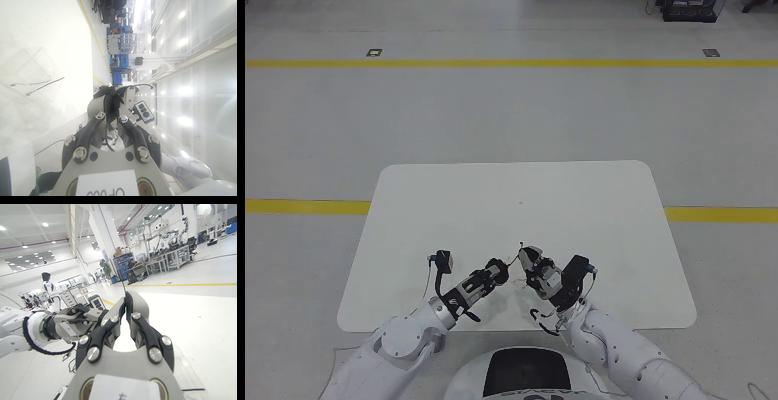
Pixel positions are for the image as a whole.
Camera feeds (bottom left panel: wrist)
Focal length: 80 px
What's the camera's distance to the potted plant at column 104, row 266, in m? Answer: Somewhere near 5.270 m.
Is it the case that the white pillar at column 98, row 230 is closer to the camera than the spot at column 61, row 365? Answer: nope
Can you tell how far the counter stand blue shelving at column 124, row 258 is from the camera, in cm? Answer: About 460.8 cm.
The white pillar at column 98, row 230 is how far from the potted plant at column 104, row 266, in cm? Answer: The distance is about 180.4 cm.
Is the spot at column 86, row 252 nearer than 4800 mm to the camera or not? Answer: nope
